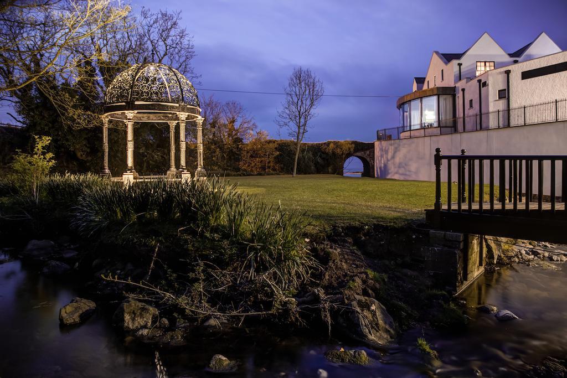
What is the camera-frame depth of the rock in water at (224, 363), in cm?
467.2
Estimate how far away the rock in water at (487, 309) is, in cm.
630.1
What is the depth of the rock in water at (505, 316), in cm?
610.2
